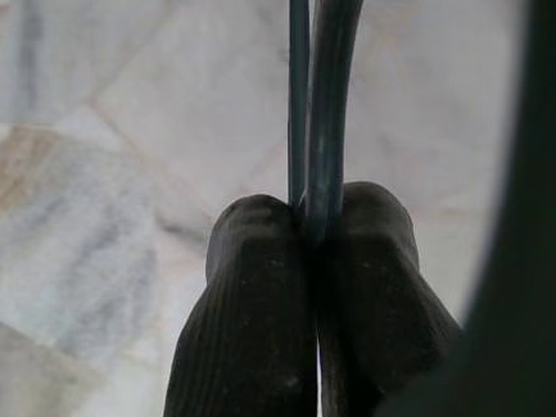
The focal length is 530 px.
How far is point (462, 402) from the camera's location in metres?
0.061

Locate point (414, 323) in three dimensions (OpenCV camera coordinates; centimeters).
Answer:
(1.8, 1.5, 7.1)

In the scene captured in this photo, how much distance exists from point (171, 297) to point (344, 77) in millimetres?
734

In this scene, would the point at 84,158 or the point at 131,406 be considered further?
the point at 84,158

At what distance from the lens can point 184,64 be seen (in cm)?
85.9

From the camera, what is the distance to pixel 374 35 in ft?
2.654

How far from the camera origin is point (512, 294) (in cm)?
7.3

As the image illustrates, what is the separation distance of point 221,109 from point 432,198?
13.86 inches

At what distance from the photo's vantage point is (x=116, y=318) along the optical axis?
0.791 meters

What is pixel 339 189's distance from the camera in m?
0.084

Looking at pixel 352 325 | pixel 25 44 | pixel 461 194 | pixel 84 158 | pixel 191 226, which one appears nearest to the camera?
pixel 352 325

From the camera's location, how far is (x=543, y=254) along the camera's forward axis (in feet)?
0.246

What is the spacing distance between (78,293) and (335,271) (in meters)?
0.817

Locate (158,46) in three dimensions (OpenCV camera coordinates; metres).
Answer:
(-0.208, -0.279, 0.878)

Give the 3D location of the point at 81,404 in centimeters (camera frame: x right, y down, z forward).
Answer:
(-29.5, 29.3, 77.6)

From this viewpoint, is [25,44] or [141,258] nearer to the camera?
[141,258]

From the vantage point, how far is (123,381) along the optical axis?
0.768 m

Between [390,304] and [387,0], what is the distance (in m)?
0.838

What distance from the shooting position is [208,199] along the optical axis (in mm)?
798

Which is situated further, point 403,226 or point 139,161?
point 139,161

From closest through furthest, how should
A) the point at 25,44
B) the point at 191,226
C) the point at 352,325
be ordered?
the point at 352,325
the point at 191,226
the point at 25,44

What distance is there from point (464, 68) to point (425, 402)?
800mm

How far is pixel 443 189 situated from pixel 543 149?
675mm
